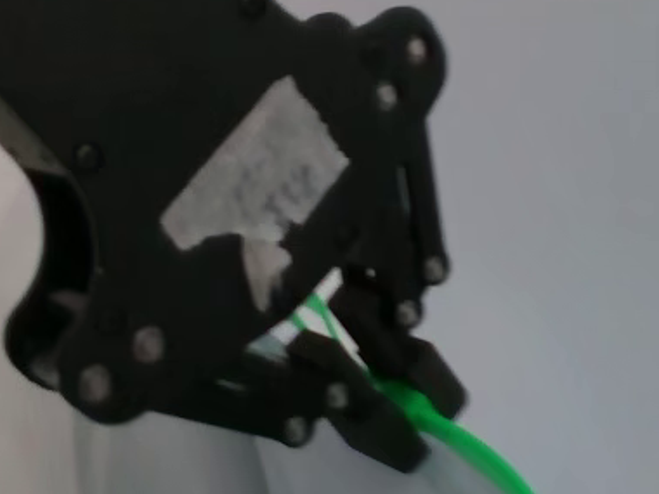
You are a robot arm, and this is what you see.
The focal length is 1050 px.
I'd like the distance from the camera to the spot at pixel (630, 285). I need it in centimeters.
=> ~41.1 cm
Between the spot at pixel (630, 285) and the spot at pixel (644, 460), what's the distance, in centimeters?
=> ~6.9 cm
Camera distance of the spot at pixel (555, 266), in centimeters?
=> ~43.4 cm
The spot at pixel (567, 351) is less than 80 cm from camera, true? Reply YES or NO.
=> YES
i need the depth for the spot at pixel (496, 351)
I need it in centimeters.
=> ~45.2 cm
